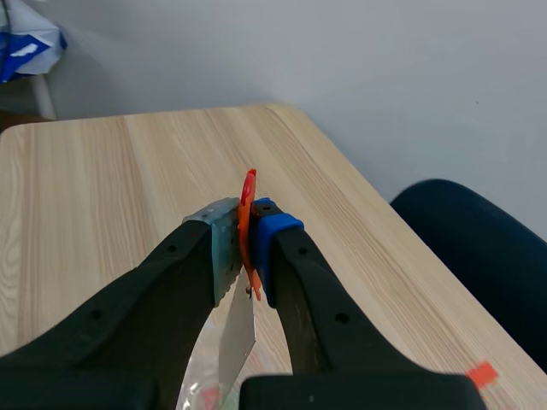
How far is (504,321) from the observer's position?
47.7cm

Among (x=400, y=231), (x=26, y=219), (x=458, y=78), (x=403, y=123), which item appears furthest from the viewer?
(x=403, y=123)

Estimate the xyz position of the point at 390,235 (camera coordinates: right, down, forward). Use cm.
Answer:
(18.2, 5.3, 54.4)

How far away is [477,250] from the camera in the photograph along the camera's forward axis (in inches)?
20.33

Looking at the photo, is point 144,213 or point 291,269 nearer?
point 291,269

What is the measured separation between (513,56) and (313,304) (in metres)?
0.810

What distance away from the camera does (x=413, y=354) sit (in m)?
0.405

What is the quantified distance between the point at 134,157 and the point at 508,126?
2.618 feet

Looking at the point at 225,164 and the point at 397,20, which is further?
the point at 397,20

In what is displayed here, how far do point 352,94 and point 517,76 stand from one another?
33.4 centimetres

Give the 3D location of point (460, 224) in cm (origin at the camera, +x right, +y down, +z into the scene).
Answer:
(29.3, 3.4, 53.6)

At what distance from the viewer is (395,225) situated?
1.847 feet

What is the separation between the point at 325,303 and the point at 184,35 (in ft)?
2.647

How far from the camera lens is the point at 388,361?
56 mm

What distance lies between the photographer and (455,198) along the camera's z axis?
0.547 m

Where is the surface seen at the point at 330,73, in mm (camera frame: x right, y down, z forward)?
(115, -288, 743)

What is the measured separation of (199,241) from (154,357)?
0.102 feet

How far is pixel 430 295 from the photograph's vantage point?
1.550 feet

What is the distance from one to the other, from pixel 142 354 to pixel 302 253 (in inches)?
1.78

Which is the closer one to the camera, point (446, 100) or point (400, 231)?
point (400, 231)

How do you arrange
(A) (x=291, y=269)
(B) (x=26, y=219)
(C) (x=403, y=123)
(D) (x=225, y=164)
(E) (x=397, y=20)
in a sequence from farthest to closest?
(C) (x=403, y=123) → (E) (x=397, y=20) → (D) (x=225, y=164) → (B) (x=26, y=219) → (A) (x=291, y=269)

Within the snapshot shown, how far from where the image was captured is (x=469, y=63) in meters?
0.679

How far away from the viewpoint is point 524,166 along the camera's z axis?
80.5 cm
